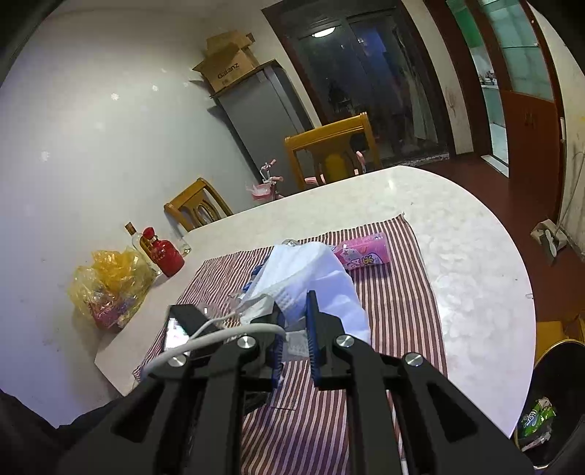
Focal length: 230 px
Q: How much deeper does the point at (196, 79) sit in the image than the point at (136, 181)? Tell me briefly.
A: I'd say 0.525 m.
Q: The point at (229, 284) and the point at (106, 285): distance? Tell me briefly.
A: About 0.540 m.
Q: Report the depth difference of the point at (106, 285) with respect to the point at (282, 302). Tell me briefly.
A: by 0.476 m
